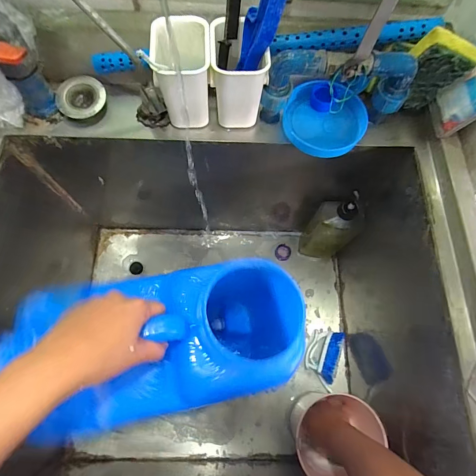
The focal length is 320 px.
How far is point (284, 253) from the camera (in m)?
0.811
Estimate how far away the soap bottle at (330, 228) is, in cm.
69.0
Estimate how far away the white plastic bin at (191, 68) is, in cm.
43.0
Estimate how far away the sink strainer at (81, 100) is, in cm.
48.0
